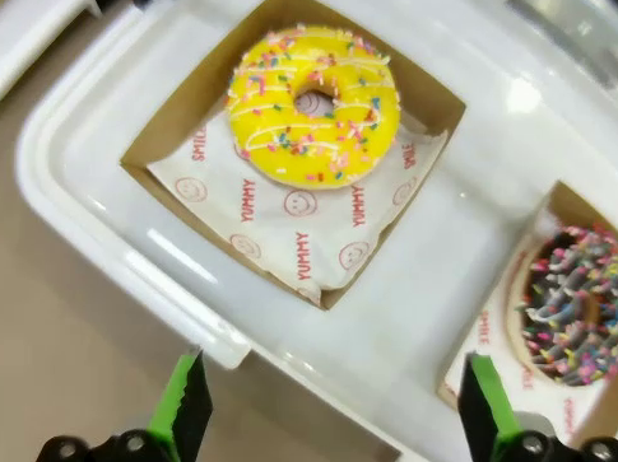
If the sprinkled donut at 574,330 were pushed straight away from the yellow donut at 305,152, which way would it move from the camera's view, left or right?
Right
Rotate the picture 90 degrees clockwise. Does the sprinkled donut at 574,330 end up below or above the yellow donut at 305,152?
Below
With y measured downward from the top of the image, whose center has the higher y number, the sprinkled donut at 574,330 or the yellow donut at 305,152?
The sprinkled donut
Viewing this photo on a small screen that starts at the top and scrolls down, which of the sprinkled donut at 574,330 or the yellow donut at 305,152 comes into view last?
The sprinkled donut
